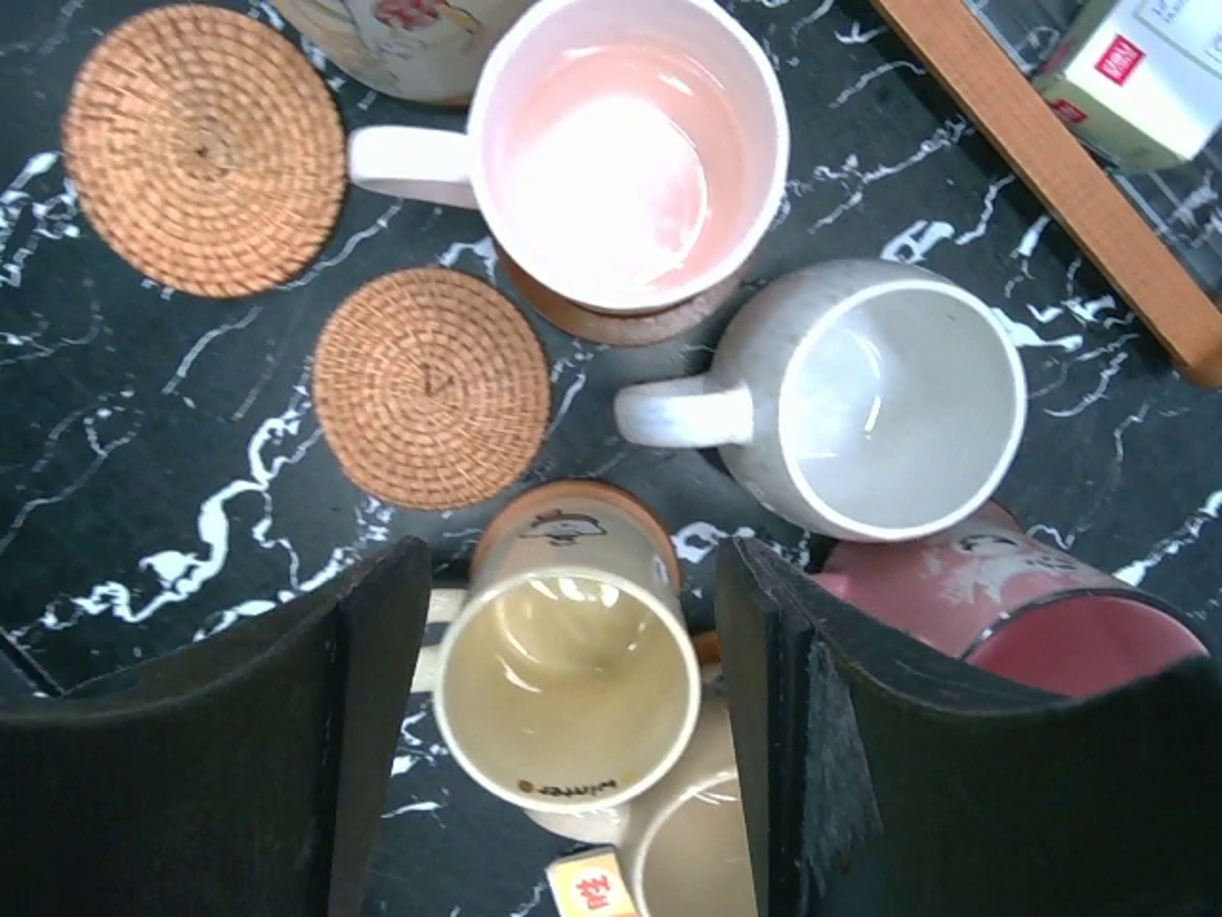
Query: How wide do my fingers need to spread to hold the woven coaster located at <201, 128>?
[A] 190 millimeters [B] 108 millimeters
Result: B
